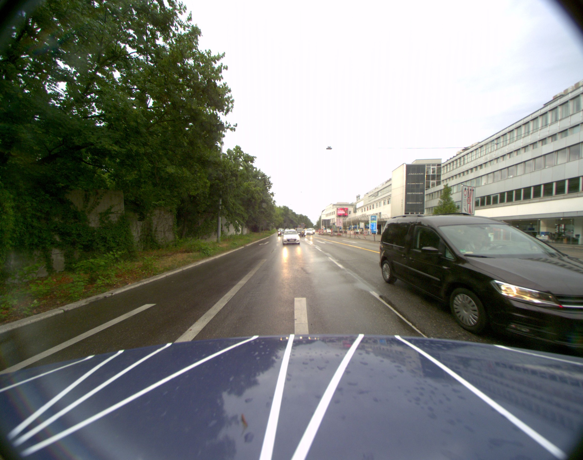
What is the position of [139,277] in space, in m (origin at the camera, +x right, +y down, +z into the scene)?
(-5.40, 1.59, 7.22)

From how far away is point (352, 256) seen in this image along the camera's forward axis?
11.6 m

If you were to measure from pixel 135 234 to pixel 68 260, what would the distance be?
15.0ft

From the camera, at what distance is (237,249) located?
16417 mm

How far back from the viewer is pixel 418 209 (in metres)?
53.5

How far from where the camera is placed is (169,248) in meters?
13.4

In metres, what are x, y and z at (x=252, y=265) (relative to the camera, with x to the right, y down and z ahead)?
(-1.94, 1.60, 9.84)

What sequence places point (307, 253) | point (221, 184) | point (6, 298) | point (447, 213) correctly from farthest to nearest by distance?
point (447, 213) → point (221, 184) → point (307, 253) → point (6, 298)

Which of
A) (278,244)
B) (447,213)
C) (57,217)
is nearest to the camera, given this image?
(57,217)

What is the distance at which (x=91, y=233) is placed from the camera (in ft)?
26.1

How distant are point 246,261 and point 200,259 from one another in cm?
238

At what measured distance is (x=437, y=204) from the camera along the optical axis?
1890 inches

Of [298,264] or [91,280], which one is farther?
[298,264]

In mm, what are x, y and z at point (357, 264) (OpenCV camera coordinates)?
(2853, 1428, 9025)

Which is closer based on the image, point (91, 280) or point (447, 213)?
point (91, 280)

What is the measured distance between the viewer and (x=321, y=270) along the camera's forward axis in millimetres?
8056

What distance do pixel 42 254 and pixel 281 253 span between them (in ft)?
33.9

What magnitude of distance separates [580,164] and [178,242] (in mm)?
38615

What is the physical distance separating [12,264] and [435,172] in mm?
71766

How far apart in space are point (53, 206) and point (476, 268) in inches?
465

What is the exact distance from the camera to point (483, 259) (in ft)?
13.2

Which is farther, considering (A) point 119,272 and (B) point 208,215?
(B) point 208,215

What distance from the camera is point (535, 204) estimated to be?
83.4 feet
